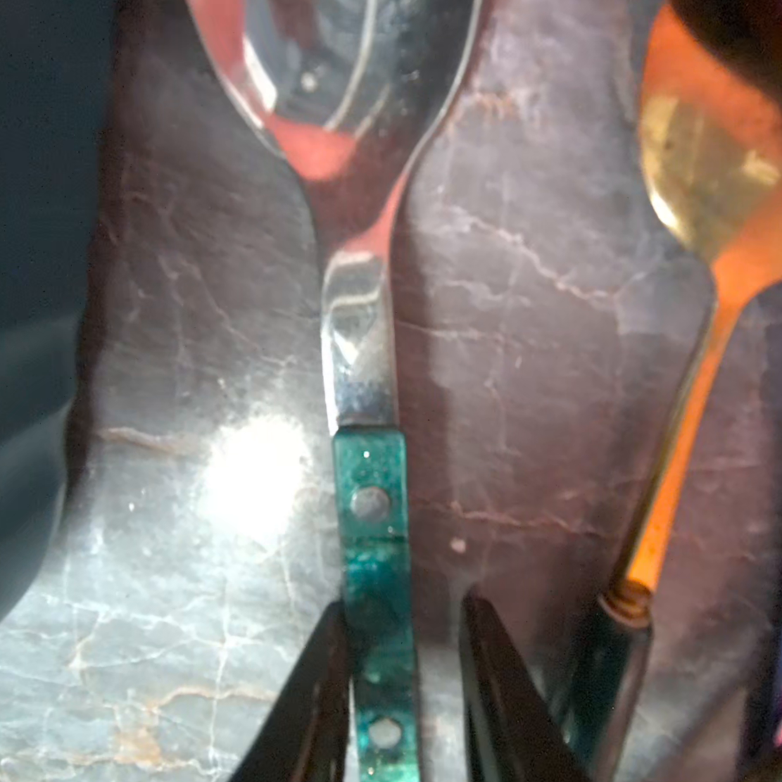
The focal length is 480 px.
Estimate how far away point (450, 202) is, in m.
0.08
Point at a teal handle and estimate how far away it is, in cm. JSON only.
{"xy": [367, 450], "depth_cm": 7.7}
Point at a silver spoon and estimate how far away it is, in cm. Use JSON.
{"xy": [334, 31], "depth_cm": 7.0}
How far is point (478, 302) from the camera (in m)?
0.08
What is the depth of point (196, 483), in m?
0.09
